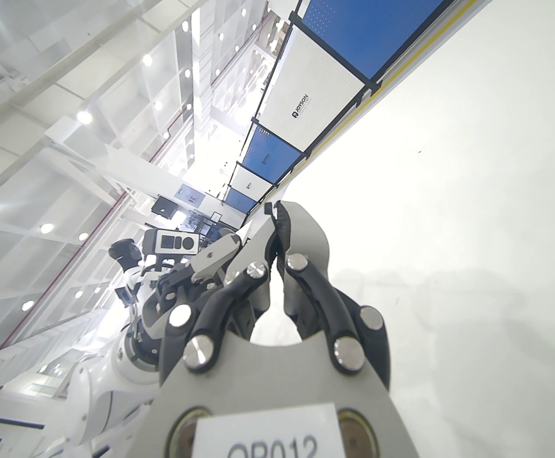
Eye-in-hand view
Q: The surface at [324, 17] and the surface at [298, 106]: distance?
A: 0.91 m
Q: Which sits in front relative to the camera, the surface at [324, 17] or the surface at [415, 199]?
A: the surface at [415, 199]
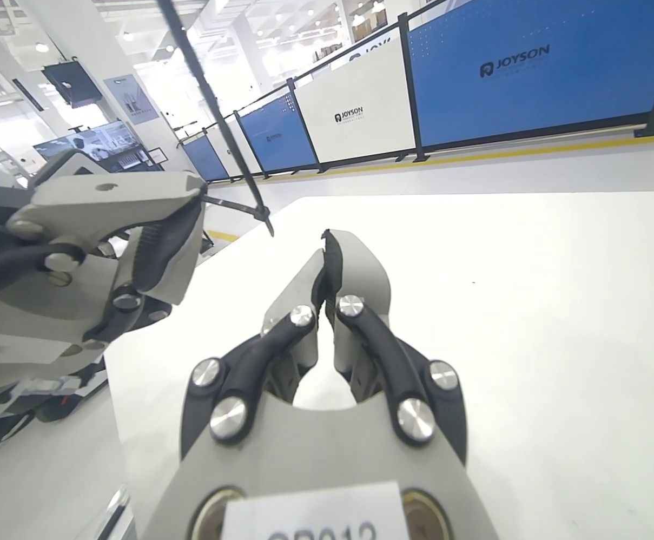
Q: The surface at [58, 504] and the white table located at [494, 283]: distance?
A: 1.69 m
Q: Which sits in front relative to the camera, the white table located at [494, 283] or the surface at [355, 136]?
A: the white table located at [494, 283]
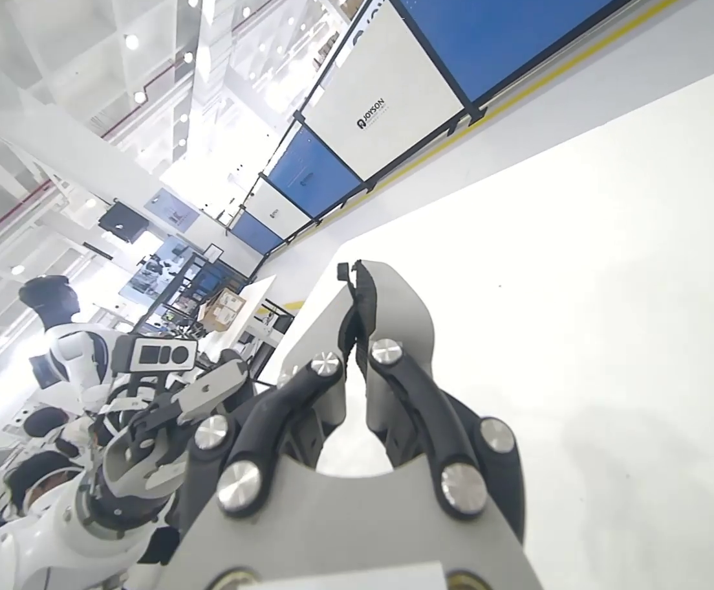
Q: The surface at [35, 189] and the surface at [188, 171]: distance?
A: 2.18 m
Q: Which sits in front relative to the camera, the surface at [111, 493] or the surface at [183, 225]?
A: the surface at [111, 493]
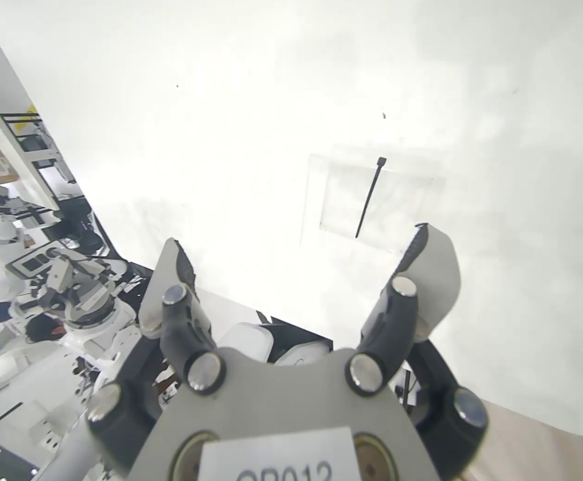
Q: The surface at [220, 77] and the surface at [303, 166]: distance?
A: 0.13 m
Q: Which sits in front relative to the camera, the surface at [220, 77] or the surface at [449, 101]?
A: the surface at [449, 101]
